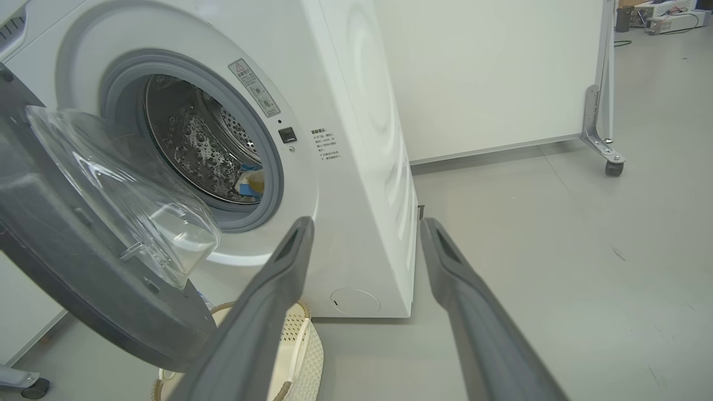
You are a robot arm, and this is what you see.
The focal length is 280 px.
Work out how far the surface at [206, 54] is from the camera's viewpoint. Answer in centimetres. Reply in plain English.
Its depth is about 33 centimetres.
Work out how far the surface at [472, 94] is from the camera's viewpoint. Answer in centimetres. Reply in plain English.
Its depth is about 81 centimetres.
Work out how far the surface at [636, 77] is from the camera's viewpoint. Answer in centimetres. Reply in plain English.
Its depth is about 119 centimetres.
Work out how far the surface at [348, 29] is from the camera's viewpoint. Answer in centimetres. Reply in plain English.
Its depth is about 40 centimetres.
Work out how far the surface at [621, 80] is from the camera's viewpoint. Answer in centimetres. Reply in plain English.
Its depth is about 120 centimetres.
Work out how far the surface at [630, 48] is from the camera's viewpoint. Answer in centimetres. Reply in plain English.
Its depth is about 151 centimetres.
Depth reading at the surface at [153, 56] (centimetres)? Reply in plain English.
Roughly 34 centimetres.
